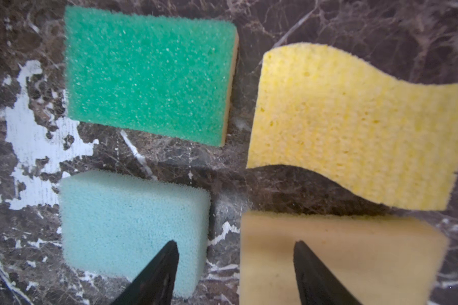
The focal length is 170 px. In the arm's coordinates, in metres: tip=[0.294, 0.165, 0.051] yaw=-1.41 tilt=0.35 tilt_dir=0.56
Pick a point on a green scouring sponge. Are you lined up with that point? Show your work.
Green scouring sponge: at (150, 76)
Where the gripper would land: (238, 235)
Error right in the picture ≈ -0.059 m
Error up in the picture ≈ 0.094 m
Picture right, in the arm's axes = (cos(yaw), sin(yaw)) = (cos(-1.41), sin(-1.41)) = (0.160, -0.987)
Picture up, in the arm's axes = (-sin(yaw), cos(yaw)) = (0.987, 0.160)
Move = error right · picture right + error up · picture up = -0.059 · (0.160, -0.987) + 0.094 · (0.987, 0.160) = (0.083, 0.073) m
New position = tip + move = (0.294, 0.165) + (0.083, 0.073) = (0.377, 0.238) m
Length of the move = √(0.083² + 0.073²) = 0.111 m
Lined up (within 0.02 m)? 0.111 ≥ 0.02, so no
